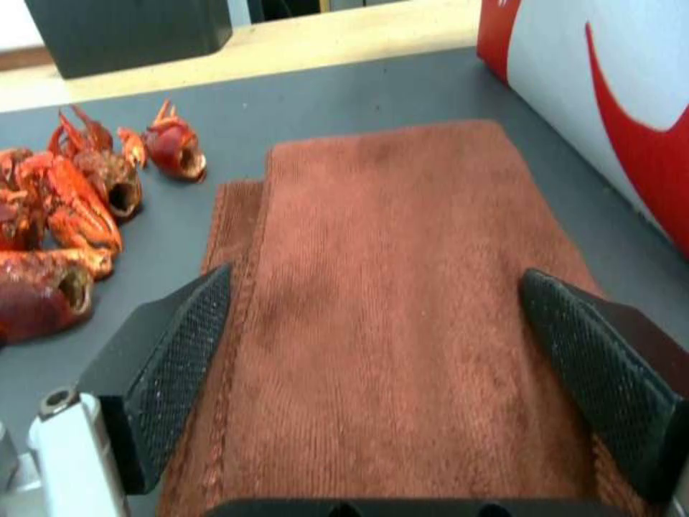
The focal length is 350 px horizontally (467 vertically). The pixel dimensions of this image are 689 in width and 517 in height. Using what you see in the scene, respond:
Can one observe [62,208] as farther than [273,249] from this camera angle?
Yes

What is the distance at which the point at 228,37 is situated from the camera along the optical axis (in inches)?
21.71

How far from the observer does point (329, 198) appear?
161mm

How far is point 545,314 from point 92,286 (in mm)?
187

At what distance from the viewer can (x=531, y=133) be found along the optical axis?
0.741 feet

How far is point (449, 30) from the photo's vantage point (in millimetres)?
473

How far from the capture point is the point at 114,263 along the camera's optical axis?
0.18 meters

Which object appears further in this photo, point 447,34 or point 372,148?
point 447,34

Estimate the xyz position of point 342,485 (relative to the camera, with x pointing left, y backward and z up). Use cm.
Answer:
(0.1, -8.9, -4.4)

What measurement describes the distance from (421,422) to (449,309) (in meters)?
0.03

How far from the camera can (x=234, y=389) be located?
0.344 feet

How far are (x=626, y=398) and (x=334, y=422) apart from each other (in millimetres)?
70

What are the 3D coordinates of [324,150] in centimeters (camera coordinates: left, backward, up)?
(1.2, -18.6, 4.4)

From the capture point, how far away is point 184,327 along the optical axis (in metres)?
0.09

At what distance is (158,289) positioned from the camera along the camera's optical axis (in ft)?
0.56

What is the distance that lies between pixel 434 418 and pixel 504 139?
0.13 meters

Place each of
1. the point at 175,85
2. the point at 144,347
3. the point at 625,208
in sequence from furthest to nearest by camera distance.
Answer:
1. the point at 175,85
2. the point at 625,208
3. the point at 144,347

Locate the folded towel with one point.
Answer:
(402,302)
